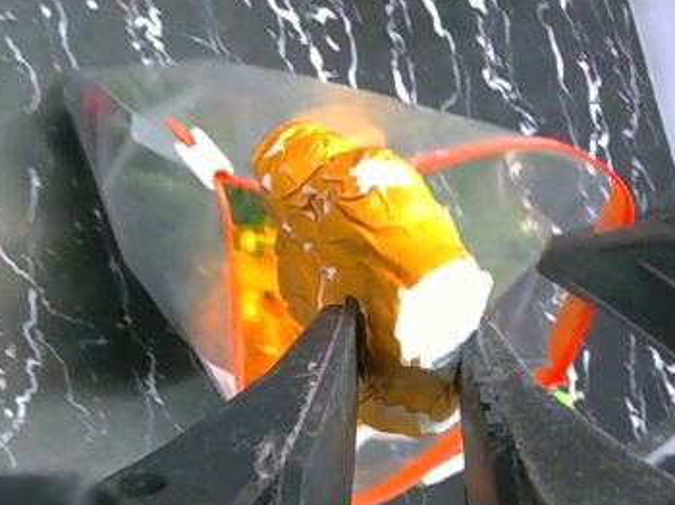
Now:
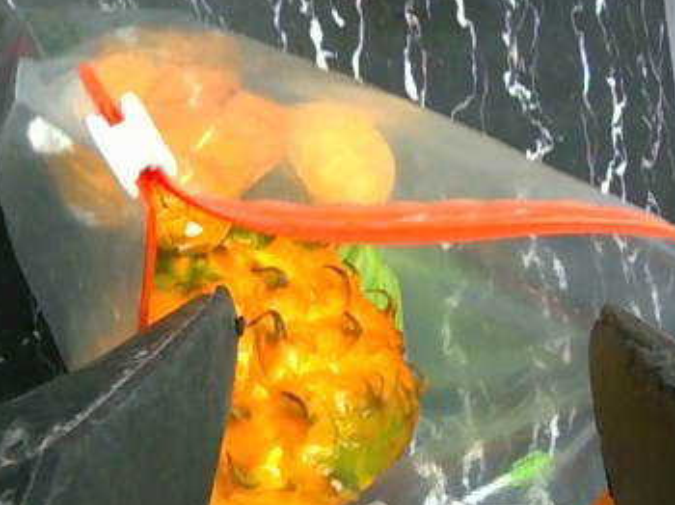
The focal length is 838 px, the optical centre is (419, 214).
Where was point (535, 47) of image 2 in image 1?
[508, 44]
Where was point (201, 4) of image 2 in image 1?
[220, 48]
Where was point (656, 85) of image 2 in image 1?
[628, 63]
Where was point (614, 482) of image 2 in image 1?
on the gripper
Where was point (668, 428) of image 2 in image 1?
on the gripper
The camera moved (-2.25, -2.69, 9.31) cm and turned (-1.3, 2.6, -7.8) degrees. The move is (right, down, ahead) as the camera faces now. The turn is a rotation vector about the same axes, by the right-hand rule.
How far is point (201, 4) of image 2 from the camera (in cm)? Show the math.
Same point in image 1: (220, 48)
Lens distortion: small
With the camera's turn undone = (220, 48) rotated by (1.3, -2.6, 7.8) degrees = (205, -2)
Shift in y = -2 - 4 = -6 px, too small to triangulate
Depth by eye ≈ 41.4 cm
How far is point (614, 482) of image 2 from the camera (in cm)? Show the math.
Same point in image 1: it moves with the camera, so can't triangulate
Depth by eye ≈ 13.2 cm
